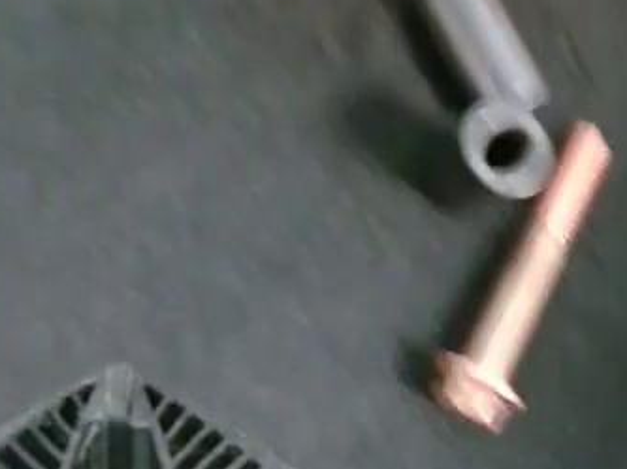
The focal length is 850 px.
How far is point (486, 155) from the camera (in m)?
0.189
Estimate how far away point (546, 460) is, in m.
0.200
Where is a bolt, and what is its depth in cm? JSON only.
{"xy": [528, 281], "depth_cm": 19.4}
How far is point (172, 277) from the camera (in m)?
0.203
